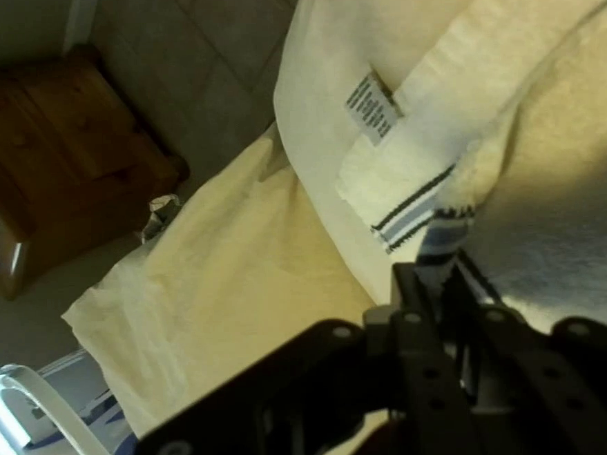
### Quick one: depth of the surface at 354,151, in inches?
Roughly 10.2in.

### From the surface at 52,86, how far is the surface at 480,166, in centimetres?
Roughly 197.5cm.

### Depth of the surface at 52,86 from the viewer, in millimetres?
Roughly 1850mm.

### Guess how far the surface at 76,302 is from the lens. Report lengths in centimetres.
Roughly 65.1cm.

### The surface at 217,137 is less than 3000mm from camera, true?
Yes.

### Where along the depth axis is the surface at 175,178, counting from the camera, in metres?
Roughly 2.011m.

